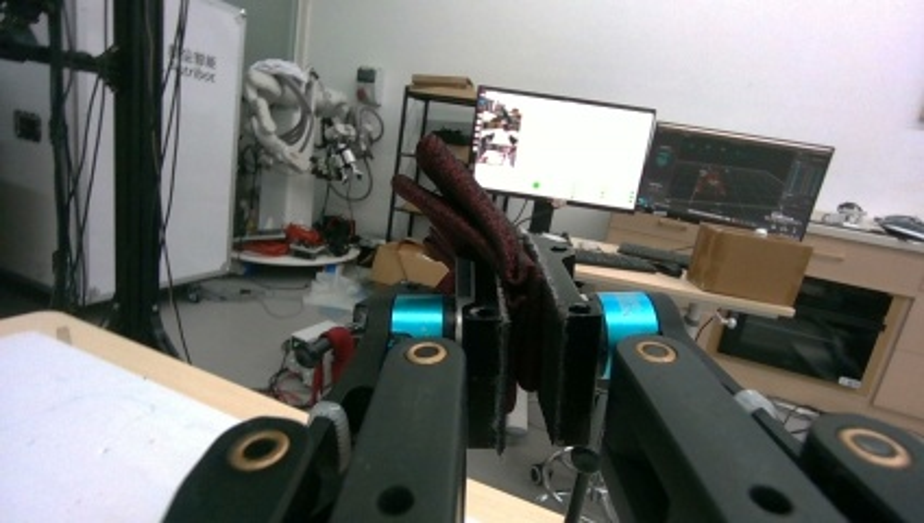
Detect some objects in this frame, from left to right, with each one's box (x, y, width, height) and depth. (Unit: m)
wooden desk: [0, 312, 562, 211], 0.418 m
white board: [0, 0, 246, 303], 2.184 m
cardboard box: [370, 240, 79, 48], 2.576 m
black metal shelf: [386, 85, 89, 157], 3.033 m
cardboard box: [410, 74, 67, 26], 2.950 m
black computer monitor: [473, 85, 183, 146], 1.616 m
black keyboard: [575, 248, 83, 24], 1.463 m
wooden desk: [575, 266, 220, 72], 1.309 m
wooden desk: [604, 211, 320, 223], 1.958 m
black keyboard: [617, 244, 74, 24], 1.643 m
black computer monitor: [636, 122, 199, 118], 1.599 m
cardboard box: [686, 224, 127, 83], 1.293 m

